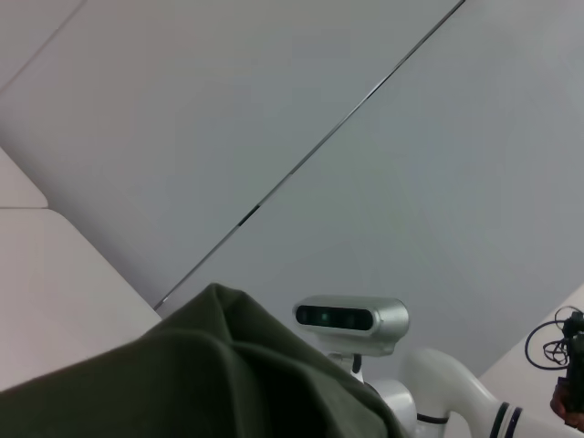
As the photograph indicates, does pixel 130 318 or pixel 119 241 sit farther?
pixel 119 241

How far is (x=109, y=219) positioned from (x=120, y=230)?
2.4 centimetres

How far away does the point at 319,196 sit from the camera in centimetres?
79.5

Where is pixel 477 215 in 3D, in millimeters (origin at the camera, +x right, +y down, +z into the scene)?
(264, -10, 771)

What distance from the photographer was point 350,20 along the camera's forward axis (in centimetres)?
77.4

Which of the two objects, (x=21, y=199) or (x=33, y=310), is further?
(x=21, y=199)

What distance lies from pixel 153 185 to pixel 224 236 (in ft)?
0.430

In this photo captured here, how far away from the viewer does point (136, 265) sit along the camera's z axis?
83.9cm

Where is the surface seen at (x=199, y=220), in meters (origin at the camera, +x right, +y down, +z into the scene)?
(-0.128, -0.004, 0.823)

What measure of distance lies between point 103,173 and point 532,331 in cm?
65.8

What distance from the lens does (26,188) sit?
779 mm

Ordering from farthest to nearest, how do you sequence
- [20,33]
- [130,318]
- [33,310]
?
[20,33] → [130,318] → [33,310]

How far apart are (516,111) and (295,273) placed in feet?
1.229

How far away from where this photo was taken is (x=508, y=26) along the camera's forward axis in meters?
0.750

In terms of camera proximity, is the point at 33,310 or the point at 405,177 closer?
the point at 33,310

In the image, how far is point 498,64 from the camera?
29.70 inches

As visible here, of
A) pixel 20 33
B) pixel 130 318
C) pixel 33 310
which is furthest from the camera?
pixel 20 33

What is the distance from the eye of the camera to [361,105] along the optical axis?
778 mm

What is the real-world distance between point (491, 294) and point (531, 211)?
0.126 m

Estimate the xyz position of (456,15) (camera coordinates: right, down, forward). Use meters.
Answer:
(0.230, -0.281, 0.757)

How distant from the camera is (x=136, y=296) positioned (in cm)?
77.9

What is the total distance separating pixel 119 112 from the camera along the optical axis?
32.61 inches

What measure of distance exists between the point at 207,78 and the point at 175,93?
0.053 m
